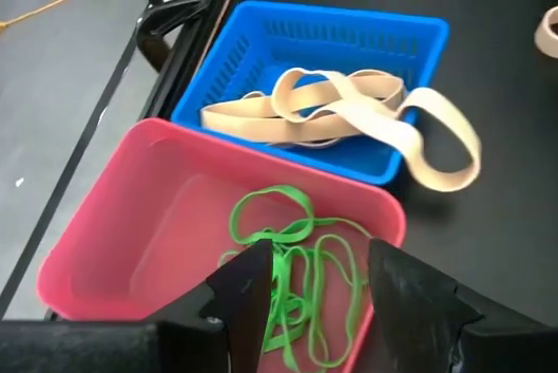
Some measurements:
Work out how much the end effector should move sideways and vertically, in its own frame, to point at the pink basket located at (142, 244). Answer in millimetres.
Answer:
123 millimeters left, 68 millimeters down
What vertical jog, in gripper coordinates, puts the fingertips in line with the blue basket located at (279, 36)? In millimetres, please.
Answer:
80 millimeters up
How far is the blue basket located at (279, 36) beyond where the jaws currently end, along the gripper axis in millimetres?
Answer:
193 millimeters
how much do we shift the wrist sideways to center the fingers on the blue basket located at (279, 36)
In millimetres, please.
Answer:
21 millimeters left
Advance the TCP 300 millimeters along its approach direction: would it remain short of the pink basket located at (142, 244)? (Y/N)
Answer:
N
